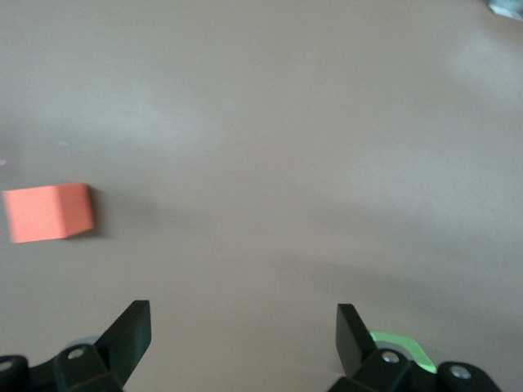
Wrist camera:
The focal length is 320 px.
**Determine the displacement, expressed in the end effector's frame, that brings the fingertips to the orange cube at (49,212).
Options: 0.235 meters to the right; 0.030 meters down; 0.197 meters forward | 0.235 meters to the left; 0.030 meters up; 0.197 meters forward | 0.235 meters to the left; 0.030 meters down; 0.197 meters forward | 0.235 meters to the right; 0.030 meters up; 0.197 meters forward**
0.235 meters to the left; 0.030 meters up; 0.197 meters forward

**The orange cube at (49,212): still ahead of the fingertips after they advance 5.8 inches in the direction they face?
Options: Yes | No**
Yes

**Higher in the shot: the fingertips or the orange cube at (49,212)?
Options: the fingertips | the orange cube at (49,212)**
the orange cube at (49,212)

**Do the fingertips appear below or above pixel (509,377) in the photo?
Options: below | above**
above

